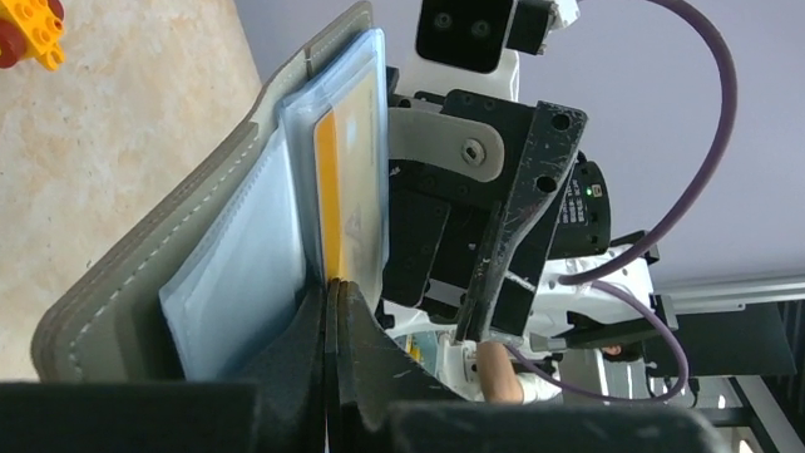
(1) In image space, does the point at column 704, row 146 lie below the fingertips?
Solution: No.
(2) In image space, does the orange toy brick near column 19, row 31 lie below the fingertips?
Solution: No.
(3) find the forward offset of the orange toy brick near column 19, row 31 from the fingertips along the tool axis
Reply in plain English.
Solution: Counting only the direction the gripper points, the orange toy brick near column 19, row 31 is ahead of the jaw tips by 21.1cm.
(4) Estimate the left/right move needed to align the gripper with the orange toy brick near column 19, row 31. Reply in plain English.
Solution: The side offset from the fingertips to the orange toy brick near column 19, row 31 works out to 18.9cm left.
